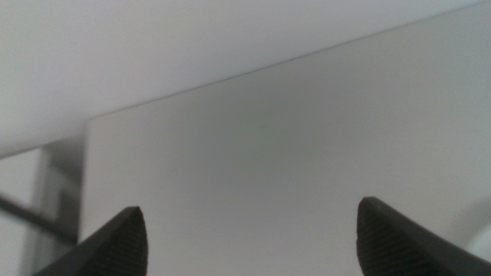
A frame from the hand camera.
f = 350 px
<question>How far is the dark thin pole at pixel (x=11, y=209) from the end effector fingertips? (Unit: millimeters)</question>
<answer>382mm</answer>
